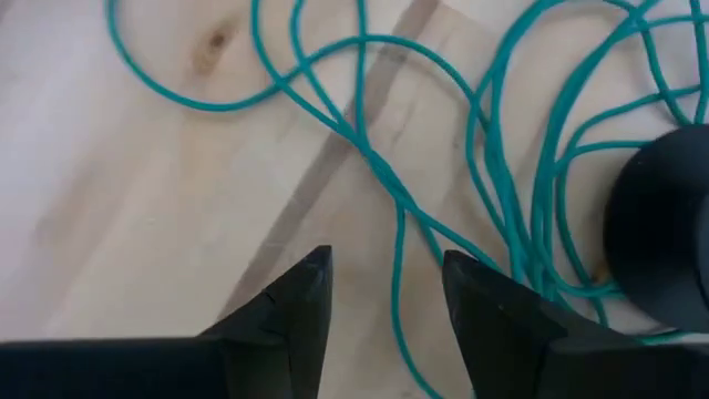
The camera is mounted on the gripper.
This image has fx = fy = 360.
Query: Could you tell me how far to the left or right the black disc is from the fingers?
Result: Something like 7.5 cm to the right.
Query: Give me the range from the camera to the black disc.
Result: Approximately 10.2 cm.
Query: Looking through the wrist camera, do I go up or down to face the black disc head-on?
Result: Go up.
